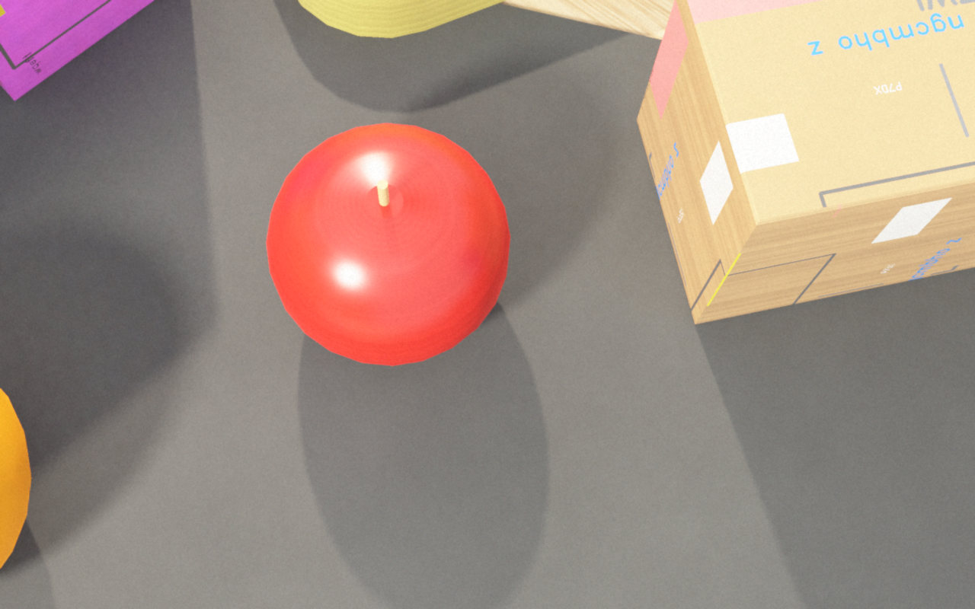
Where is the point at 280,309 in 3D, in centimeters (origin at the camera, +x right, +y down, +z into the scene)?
(-5.9, 0.1, 36.1)

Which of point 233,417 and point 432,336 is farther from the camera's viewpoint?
point 233,417

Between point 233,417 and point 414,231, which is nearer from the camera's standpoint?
point 414,231

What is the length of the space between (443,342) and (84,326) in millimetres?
109

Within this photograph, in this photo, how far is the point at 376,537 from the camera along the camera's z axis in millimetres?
342

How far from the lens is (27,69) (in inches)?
14.63

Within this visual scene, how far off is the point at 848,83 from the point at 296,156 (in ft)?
0.531

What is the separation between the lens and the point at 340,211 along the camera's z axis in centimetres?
30.9

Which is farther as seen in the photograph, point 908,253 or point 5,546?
point 908,253

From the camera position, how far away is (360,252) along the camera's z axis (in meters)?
0.307

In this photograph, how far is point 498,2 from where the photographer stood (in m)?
0.395

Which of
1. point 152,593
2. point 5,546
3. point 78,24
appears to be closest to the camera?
point 5,546

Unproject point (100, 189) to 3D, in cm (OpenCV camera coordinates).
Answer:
(-11.4, -3.4, 37.1)

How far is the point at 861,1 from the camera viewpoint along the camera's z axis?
0.310 meters

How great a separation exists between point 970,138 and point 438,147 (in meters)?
0.129

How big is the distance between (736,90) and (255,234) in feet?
0.482

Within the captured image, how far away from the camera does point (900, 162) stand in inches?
11.68

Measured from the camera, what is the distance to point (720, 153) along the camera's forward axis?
1.008 feet

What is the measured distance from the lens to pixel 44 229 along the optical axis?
1.204 feet

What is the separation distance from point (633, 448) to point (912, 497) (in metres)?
0.078

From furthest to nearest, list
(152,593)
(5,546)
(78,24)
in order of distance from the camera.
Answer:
(78,24)
(152,593)
(5,546)

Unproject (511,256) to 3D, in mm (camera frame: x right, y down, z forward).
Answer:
(7, -14, 369)

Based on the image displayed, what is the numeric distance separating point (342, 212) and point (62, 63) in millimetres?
128
